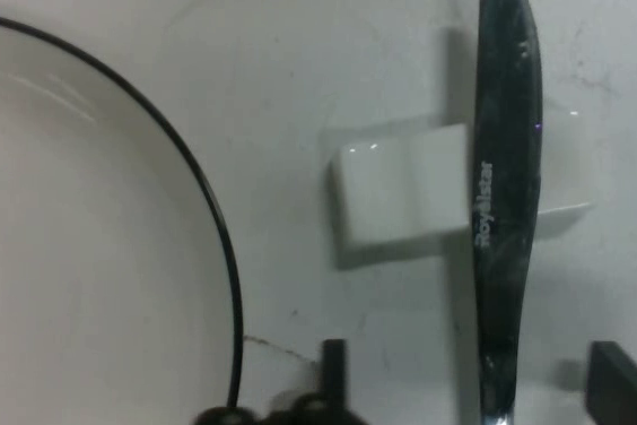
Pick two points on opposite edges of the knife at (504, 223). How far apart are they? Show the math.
Actual span ≈ 1.7 cm
Endpoints: (471, 222), (534, 225)
Apparent span = √((534 - 471)² + (225 - 222)²) = 63 px
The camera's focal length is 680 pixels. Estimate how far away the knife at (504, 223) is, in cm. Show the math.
Distance = focal length · actual span / apparent span = 680 · 1.7 / 63 = 18.3 cm
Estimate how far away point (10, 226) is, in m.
0.21
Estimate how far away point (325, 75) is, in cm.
21.3
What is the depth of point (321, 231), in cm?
20.8
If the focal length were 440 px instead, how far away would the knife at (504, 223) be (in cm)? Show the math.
Distance = focal length · actual span / apparent span = 440 · 1.7 / 63 = 11.9 cm
